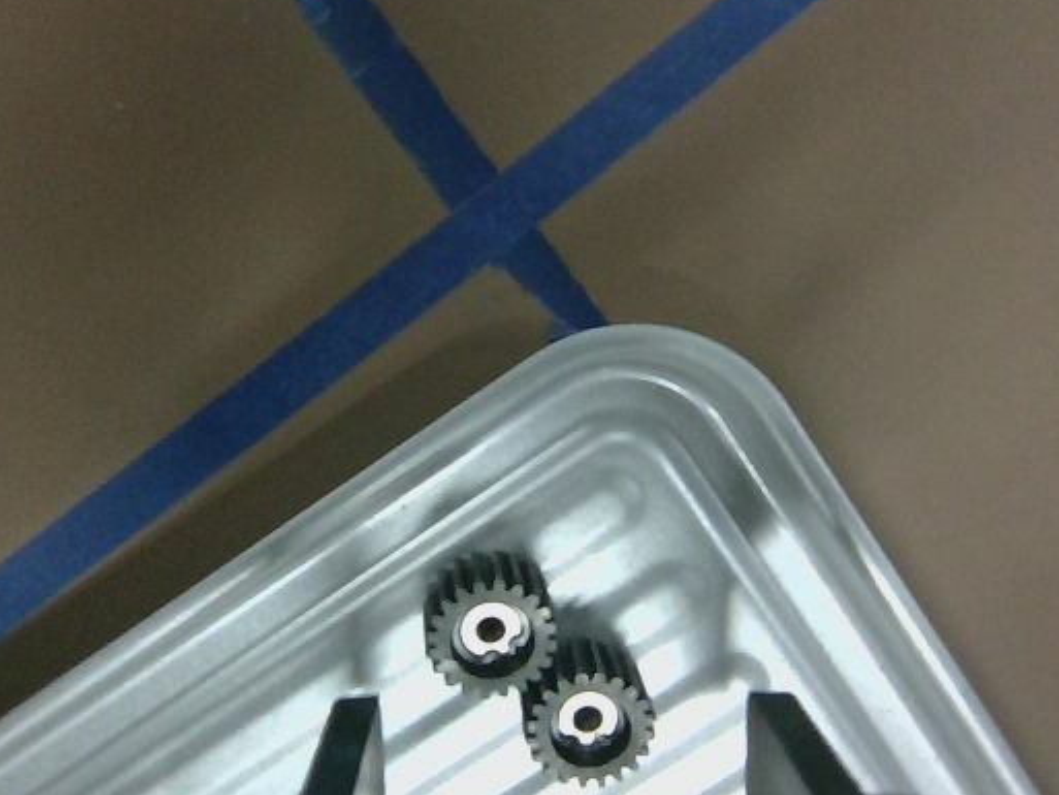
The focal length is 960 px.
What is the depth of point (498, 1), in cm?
14.9
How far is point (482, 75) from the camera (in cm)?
15.1
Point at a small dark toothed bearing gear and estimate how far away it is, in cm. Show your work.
Pixel: (490, 626)
Edges: (490, 554), (490, 692)
Span in the image = 692 − 554 = 138 px
Real span ≈ 2.2 cm
Distance from the camera = focal length × real span ÷ span in the image = 960 × 2.2 ÷ 138 = 15.3 cm
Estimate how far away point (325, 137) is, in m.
0.152
